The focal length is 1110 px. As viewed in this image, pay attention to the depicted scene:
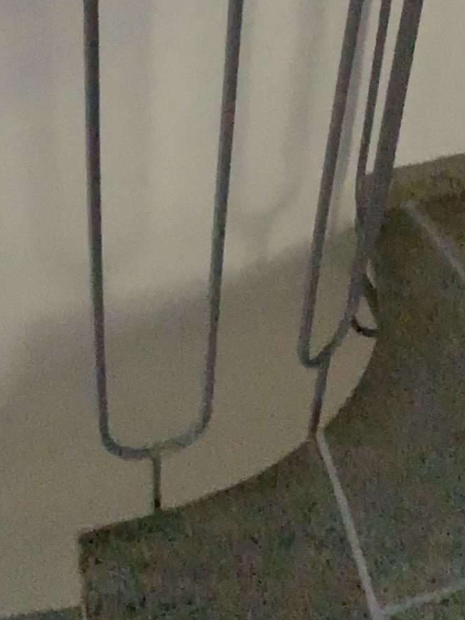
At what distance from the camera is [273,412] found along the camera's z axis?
7.43 ft

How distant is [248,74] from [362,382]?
506mm

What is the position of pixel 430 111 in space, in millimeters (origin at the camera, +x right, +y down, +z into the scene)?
(341, -341, 1898)

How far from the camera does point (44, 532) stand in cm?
231

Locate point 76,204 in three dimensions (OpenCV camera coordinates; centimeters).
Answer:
(-25, -17, 180)

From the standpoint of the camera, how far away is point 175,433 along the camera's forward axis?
214 centimetres

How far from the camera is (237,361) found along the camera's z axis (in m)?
2.20

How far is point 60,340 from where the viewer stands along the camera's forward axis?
1.98 meters

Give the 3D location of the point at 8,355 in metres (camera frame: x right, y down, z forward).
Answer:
(-0.39, 0.08, 1.95)

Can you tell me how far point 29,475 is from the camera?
2190mm

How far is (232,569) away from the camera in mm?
1487

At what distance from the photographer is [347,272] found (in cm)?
184

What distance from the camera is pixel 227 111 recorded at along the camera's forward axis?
1.16m
